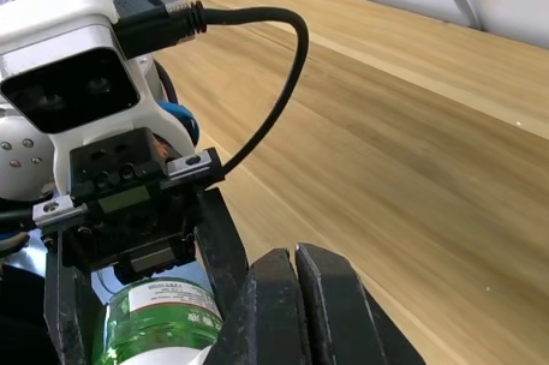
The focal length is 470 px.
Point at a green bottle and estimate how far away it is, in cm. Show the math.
Location: (154, 313)
Edges: (95, 340), (213, 300)
Apparent size = √((213 - 95)² + (340 - 300)²) = 125 px
Physical size ≈ 3.8 cm
Depth = focal length · physical size / apparent size = 470 · 3.8 / 125 = 14.3 cm
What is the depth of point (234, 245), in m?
0.177
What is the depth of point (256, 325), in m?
0.068
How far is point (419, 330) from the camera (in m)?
0.284
